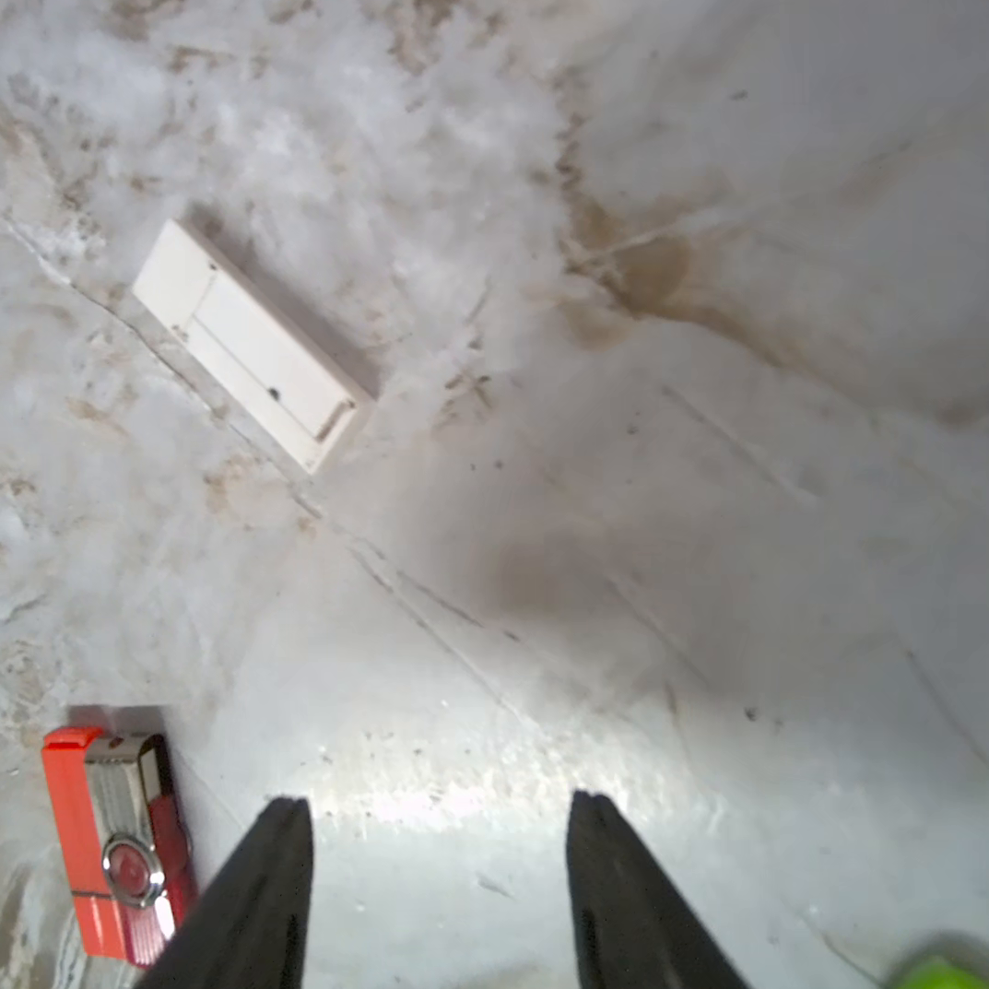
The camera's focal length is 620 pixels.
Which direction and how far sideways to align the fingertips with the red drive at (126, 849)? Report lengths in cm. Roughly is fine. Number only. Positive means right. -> -8
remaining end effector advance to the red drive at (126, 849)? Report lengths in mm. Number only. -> 32
